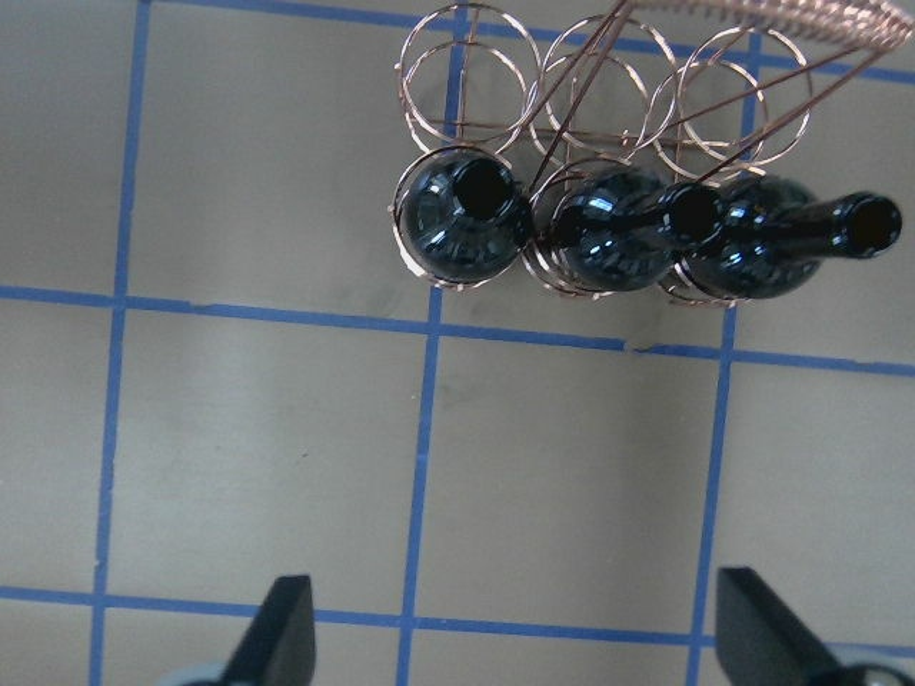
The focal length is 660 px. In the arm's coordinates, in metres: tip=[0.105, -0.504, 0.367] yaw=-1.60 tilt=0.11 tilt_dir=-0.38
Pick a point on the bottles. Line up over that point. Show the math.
Bottles: pixel (614, 242)
Spot straight below the gripper: (461, 421)
Offset right in the image ≈ 0.075 m
Offset up in the image ≈ 0.111 m
Image right, in the arm's axes = (cos(yaw), sin(yaw)) = (cos(-1.60), sin(-1.60)) = (-0.029, -1.000)
Image up, in the arm's axes = (-sin(yaw), cos(yaw)) = (1.000, -0.029)
Move = offset right × image right + offset up × image up = 0.075 × (-0.029, -1.000) + 0.111 × (1.000, -0.029) = (0.109, -0.078) m
Target = tip + move = (0.105, -0.504) + (0.109, -0.078) = (0.214, -0.582) m
Length of the move = √(0.109² + (-0.078)²) = 0.134 m
Lined up to begin with (within 0.02 m)? 0.134 ≥ 0.02, so no
